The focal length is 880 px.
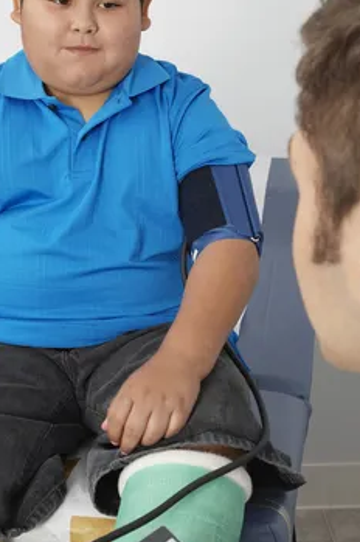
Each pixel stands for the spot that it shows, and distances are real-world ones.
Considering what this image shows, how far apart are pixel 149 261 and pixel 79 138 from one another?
180 mm

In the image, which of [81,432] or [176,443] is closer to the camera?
[176,443]

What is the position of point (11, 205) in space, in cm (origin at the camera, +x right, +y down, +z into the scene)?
(-22, -8, 114)

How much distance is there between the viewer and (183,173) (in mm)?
1131

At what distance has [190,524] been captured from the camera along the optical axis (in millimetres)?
800

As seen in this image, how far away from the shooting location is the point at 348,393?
191cm

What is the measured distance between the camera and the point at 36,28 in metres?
1.10

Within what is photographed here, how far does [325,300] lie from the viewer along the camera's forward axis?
65 centimetres

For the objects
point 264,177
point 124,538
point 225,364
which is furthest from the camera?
point 264,177

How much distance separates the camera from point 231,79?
67.9 inches

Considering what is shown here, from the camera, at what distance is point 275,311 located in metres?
1.32

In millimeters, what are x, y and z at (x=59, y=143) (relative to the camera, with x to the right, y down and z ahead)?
(-154, -163, 1130)

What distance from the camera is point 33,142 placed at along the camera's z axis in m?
1.13

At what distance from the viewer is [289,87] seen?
1745 mm

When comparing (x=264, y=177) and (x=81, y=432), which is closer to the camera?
(x=81, y=432)

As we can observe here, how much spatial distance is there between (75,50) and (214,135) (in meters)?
0.21

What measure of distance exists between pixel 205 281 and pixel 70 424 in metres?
0.23

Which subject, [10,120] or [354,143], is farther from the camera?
[10,120]

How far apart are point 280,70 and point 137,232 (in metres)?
0.74

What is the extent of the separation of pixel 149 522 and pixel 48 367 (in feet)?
0.98

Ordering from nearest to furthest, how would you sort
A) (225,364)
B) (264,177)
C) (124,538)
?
(124,538)
(225,364)
(264,177)

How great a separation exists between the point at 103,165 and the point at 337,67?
1.98 ft

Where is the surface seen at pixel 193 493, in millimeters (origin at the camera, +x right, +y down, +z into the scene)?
(13, 210, 834)
